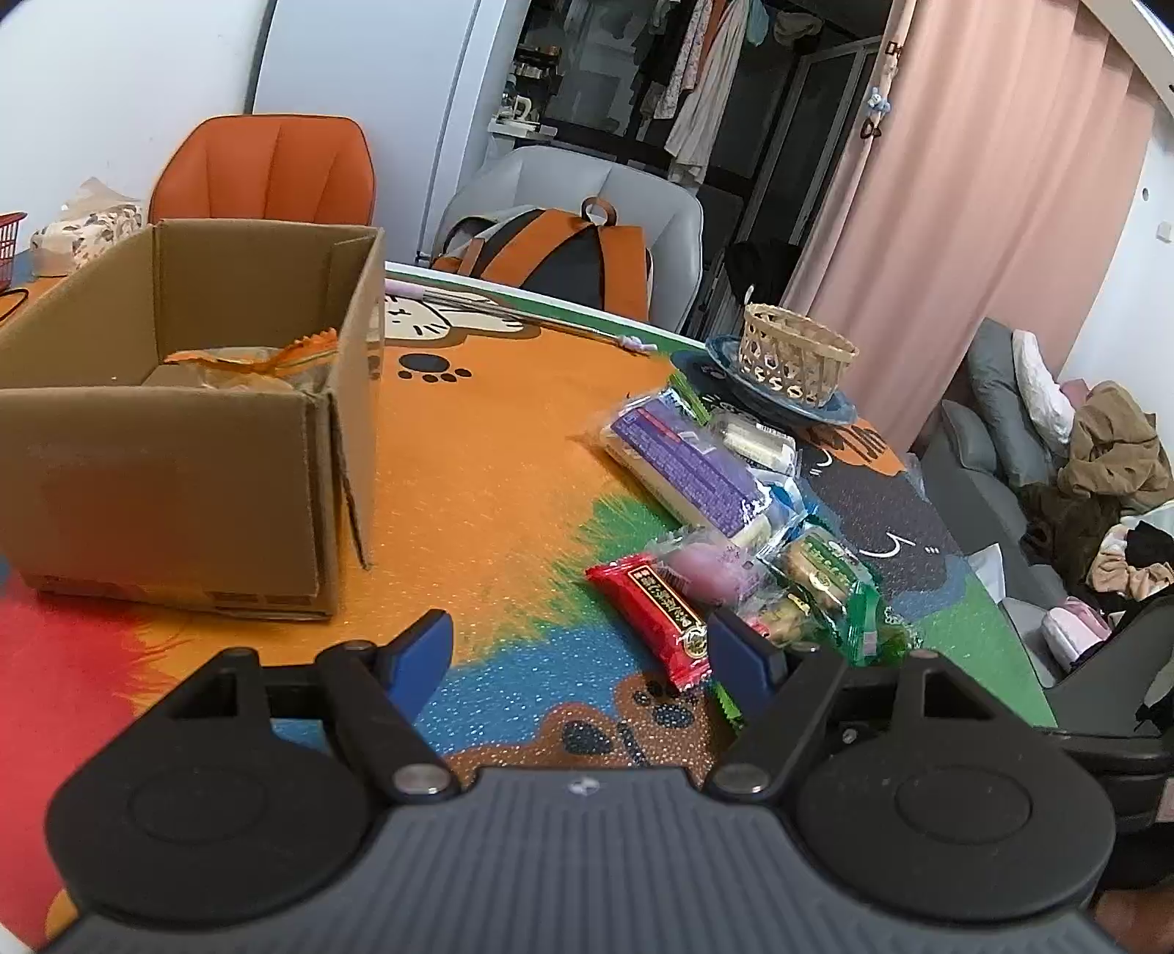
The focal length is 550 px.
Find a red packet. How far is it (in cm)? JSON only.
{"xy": [657, 606], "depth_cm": 21.4}
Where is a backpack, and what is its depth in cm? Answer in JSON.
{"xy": [564, 249], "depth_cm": 77.9}
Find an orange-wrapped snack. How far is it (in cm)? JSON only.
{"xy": [249, 359], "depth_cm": 12.8}
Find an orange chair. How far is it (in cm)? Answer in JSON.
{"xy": [268, 176], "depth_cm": 81.5}
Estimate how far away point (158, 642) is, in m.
0.150
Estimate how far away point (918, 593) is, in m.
0.312
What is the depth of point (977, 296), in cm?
149.0
